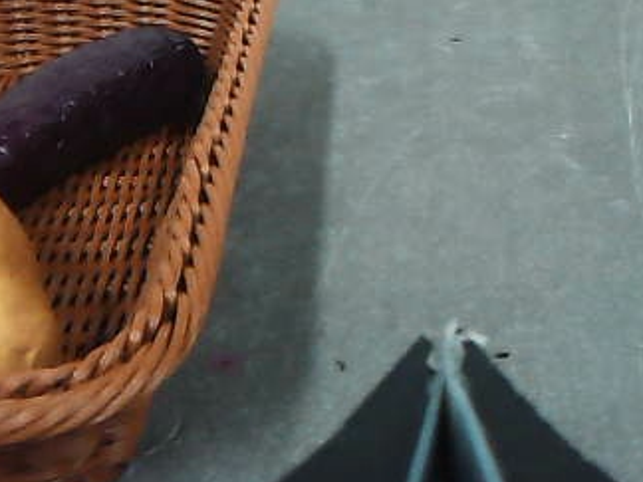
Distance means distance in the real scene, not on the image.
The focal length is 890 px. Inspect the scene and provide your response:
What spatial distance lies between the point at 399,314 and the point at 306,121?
0.137 m

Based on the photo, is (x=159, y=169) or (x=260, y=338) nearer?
(x=260, y=338)

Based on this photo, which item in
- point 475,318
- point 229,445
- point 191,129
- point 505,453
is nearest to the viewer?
point 505,453

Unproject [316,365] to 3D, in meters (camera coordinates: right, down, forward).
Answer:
(-0.001, 0.040, 0.297)

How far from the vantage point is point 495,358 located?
292mm

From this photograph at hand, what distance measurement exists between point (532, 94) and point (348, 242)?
0.143 metres

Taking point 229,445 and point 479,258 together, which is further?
point 479,258

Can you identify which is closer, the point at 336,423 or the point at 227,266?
the point at 336,423

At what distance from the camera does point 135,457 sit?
27.5 cm

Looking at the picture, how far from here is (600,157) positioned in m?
0.380

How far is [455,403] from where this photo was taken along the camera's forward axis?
0.347ft

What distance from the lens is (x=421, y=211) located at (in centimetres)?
35.9

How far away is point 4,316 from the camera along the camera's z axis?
246 mm

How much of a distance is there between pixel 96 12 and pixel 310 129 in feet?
0.367

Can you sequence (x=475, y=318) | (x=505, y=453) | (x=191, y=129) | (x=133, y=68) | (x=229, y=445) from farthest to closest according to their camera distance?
1. (x=191, y=129)
2. (x=133, y=68)
3. (x=475, y=318)
4. (x=229, y=445)
5. (x=505, y=453)

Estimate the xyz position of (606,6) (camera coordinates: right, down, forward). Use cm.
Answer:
(16.6, -13.8, 50.3)

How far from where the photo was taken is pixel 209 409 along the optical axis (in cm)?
28.6

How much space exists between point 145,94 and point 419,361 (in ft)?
0.906

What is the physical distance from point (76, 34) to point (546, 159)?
0.224 metres

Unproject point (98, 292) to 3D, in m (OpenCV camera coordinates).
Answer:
(-0.073, 0.017, 0.315)

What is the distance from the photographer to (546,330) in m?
0.300

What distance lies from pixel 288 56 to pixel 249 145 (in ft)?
0.290

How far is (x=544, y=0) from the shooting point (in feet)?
1.688
